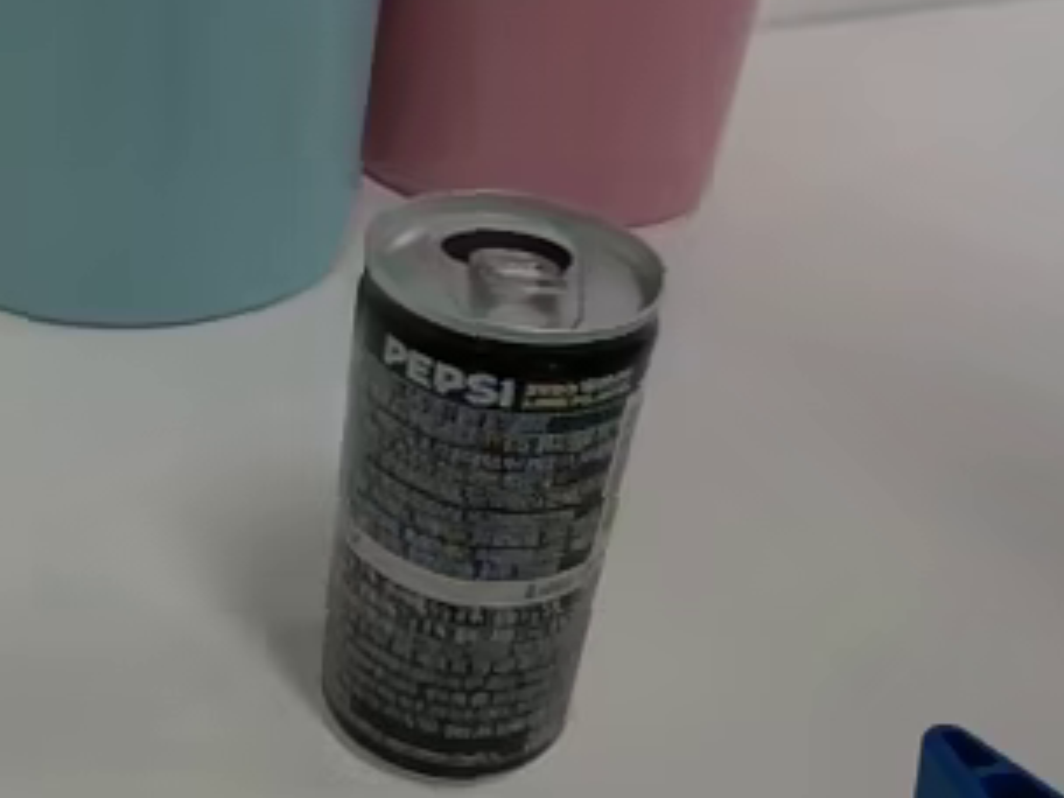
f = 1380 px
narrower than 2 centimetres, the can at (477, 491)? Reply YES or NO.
NO
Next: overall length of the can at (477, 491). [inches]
about 4.4 inches
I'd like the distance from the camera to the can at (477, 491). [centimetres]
about 23.3 centimetres
